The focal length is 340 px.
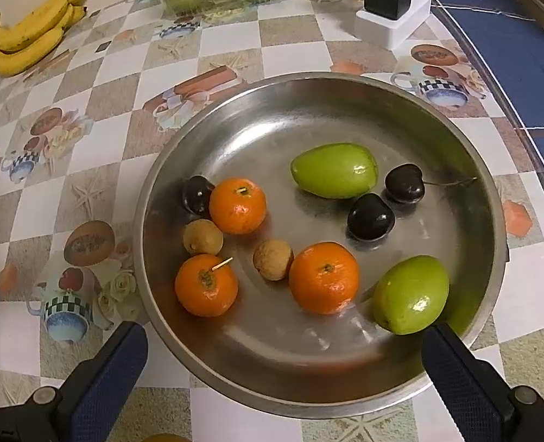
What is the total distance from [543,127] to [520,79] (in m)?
0.07

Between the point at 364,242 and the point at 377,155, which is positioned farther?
the point at 377,155

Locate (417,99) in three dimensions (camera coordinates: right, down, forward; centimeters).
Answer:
(10.7, -9.1, 21.9)

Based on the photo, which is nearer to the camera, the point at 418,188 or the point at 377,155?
the point at 418,188

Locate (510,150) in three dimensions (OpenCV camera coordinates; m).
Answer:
(0.203, -0.062, 0.227)

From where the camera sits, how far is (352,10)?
0.33m

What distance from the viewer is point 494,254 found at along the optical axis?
0.16 m

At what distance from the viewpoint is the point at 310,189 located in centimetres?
21.1

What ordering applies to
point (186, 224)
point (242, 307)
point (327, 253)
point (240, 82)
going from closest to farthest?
point (327, 253) → point (242, 307) → point (186, 224) → point (240, 82)

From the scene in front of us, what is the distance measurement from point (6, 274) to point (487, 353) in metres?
0.40

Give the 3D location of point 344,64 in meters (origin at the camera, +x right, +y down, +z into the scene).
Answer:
(0.068, -0.150, 0.289)

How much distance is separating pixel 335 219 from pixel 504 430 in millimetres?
177

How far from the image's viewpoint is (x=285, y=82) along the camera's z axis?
9.49 inches

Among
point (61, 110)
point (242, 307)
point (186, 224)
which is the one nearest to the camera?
point (242, 307)

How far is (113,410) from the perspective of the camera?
7.6 cm

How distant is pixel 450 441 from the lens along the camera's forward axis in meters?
0.14

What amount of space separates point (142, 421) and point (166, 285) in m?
0.09

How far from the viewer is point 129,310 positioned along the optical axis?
0.21 m

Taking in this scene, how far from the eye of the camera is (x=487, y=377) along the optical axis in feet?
0.22

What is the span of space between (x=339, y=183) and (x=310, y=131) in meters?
0.07

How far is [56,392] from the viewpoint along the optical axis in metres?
0.06

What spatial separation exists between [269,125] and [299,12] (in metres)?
0.20

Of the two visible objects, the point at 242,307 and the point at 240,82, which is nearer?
the point at 242,307
